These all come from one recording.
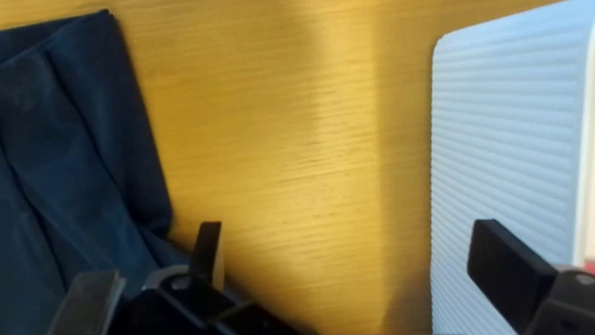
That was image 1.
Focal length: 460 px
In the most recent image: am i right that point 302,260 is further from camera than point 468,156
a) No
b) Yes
b)

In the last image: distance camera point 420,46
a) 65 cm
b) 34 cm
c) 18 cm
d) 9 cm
b)

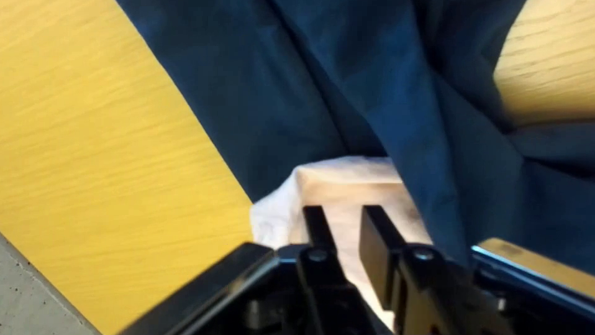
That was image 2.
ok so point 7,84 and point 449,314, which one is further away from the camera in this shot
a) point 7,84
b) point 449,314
a)

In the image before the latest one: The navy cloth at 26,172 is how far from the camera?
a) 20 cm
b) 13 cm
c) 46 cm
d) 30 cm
d)

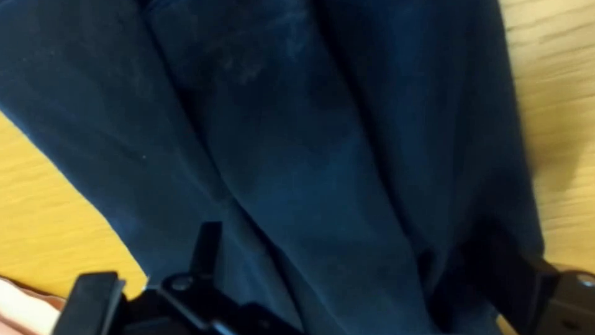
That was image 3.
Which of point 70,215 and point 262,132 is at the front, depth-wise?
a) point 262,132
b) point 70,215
a)

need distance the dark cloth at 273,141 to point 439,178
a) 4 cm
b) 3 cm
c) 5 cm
c)

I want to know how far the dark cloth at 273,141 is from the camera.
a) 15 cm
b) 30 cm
a)

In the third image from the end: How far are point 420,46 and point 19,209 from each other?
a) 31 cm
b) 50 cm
a)

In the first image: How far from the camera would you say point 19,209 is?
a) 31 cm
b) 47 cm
a)

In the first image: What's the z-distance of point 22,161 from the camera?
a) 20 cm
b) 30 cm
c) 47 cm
b)

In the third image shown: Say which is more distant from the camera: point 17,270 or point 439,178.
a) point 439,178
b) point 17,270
b)

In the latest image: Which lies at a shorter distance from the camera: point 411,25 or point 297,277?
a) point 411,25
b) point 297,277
a)

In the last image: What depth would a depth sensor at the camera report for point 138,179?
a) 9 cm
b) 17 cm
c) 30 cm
b)

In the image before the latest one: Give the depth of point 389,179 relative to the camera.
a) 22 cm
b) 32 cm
a)

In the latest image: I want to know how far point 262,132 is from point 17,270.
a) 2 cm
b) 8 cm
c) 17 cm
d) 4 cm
c)

